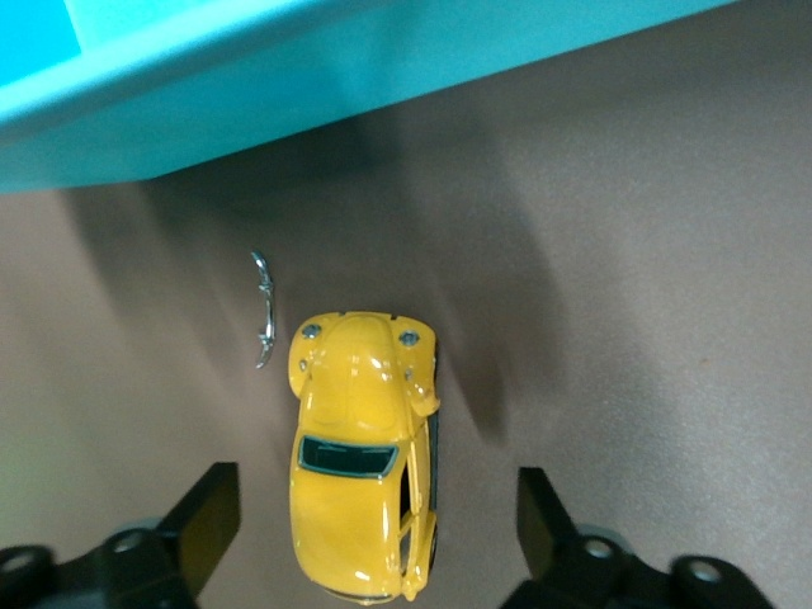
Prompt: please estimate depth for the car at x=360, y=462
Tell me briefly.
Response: Around 0.146 m.

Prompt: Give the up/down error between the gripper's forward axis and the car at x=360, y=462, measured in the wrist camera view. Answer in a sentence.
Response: The car at x=360, y=462 is 0.018 m up.

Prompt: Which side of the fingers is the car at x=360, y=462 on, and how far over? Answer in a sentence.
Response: My estimate is 0.004 m to the left.

